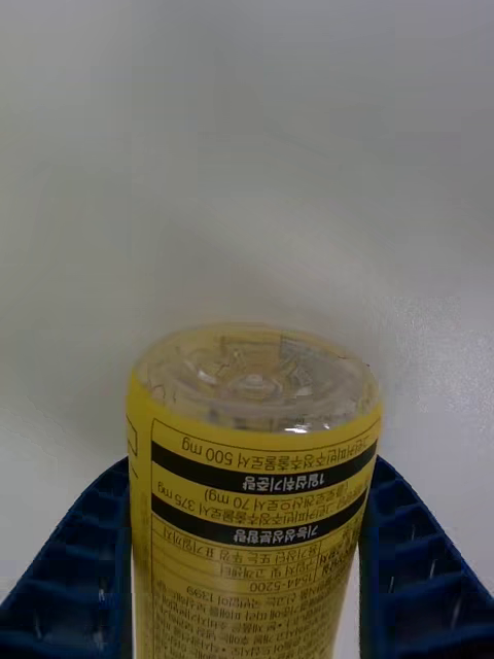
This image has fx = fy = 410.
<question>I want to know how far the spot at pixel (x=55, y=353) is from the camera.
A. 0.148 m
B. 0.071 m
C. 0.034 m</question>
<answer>A</answer>
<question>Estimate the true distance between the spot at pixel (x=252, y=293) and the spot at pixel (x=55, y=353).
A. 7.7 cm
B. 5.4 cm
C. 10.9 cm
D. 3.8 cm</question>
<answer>A</answer>
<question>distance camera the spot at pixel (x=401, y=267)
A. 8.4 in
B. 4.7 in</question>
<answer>B</answer>
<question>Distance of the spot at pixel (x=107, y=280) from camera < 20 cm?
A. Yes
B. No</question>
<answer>A</answer>
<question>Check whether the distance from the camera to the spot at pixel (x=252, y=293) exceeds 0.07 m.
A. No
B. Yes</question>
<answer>B</answer>
